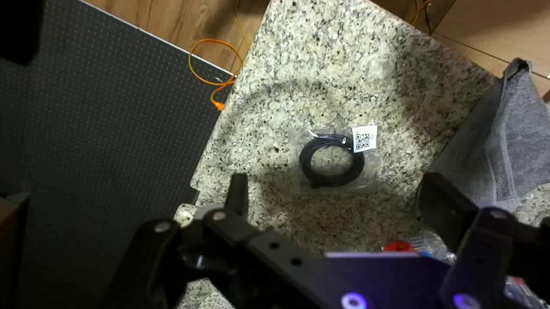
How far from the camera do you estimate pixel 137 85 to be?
1.531m

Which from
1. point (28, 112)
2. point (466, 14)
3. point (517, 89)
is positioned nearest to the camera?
point (517, 89)

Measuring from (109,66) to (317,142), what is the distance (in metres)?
1.275

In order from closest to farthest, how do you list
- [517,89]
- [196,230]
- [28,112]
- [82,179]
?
1. [196,230]
2. [517,89]
3. [28,112]
4. [82,179]

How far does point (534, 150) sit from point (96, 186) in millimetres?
1946

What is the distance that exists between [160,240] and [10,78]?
195.1 centimetres

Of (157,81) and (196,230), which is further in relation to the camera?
(157,81)

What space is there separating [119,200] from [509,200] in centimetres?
185.7

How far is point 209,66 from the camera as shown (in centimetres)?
146.8

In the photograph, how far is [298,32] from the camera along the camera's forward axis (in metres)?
0.553

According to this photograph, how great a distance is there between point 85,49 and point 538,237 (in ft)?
5.709

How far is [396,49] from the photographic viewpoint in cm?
56.5

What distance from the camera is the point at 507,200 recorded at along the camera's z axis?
57.4 centimetres

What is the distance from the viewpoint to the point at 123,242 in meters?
2.023

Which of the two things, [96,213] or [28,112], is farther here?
[96,213]

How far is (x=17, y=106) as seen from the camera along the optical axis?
1.618 meters

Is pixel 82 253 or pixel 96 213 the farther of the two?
pixel 82 253

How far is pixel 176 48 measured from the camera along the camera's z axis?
1438mm

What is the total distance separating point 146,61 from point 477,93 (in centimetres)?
134.6

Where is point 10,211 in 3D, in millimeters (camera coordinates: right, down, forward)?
(-1426, 309, 1731)

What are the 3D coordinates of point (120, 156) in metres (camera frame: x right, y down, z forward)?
(-0.828, 0.008, 1.716)

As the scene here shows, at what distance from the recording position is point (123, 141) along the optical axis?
1673 millimetres

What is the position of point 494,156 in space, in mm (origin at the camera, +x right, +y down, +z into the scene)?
(415, 3, 600)
